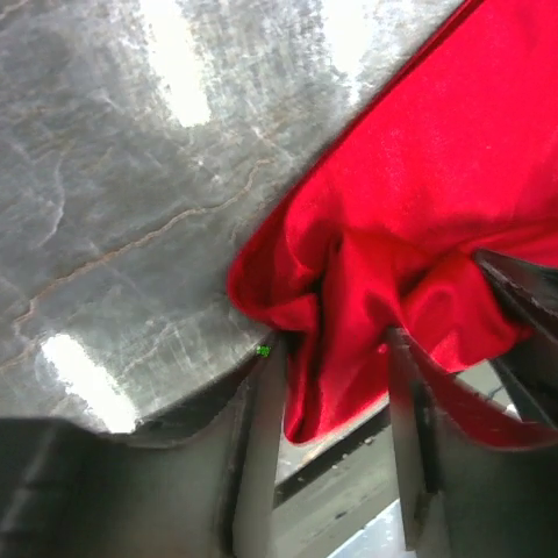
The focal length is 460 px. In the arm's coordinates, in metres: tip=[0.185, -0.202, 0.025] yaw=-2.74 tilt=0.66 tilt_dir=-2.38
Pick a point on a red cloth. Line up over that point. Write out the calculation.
Red cloth: at (488, 145)
Spot straight below the gripper: (336, 337)
Gap right in the picture ≈ 0.082 m
Gap up in the picture ≈ 0.040 m
Picture right, in the arm's axes = (cos(yaw), sin(yaw)) = (cos(-2.74), sin(-2.74)) = (-0.920, -0.391)
Picture up, in the arm's axes = (-sin(yaw), cos(yaw)) = (0.391, -0.920)
Move = gap right × picture right + gap up × picture up = 0.082 × (-0.920, -0.391) + 0.040 × (0.391, -0.920) = (-0.060, -0.069) m
Goal = tip + move = (0.185, -0.202) + (-0.060, -0.069) = (0.125, -0.271) m
Distance to move = √((-0.060)² + (-0.069)²) = 0.091 m
Lined up already (within 0.02 m)? 0.091 ≥ 0.02, so no
